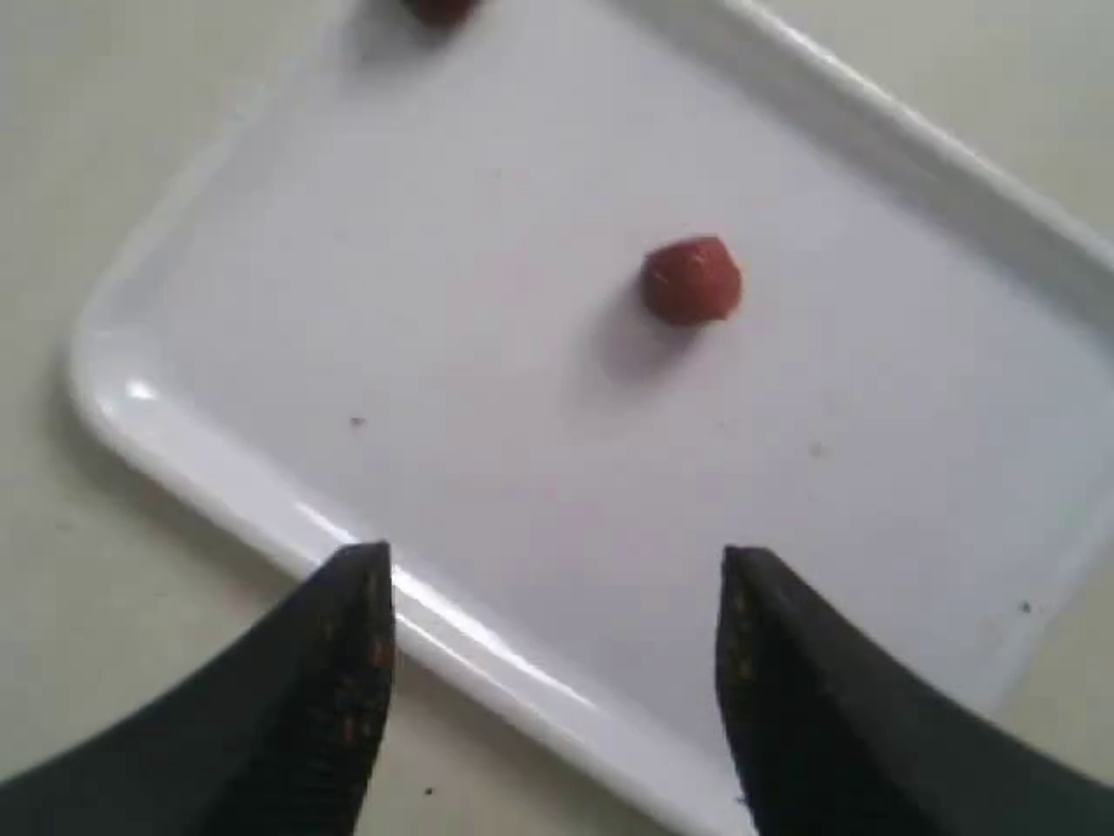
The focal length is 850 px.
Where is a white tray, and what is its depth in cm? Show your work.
Location: (404, 248)
Edge pixels: (260, 106), (1035, 642)
Apparent span = sqrt((1035 - 260)^2 + (642 - 106)^2) = 942 px
Real span: about 25.7 cm
Distance = focal length * real span / apparent span = 850 * 25.7 / 942 = 23.2 cm
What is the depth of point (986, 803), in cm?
6.3
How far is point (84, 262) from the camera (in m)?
0.234
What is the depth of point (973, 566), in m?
0.235
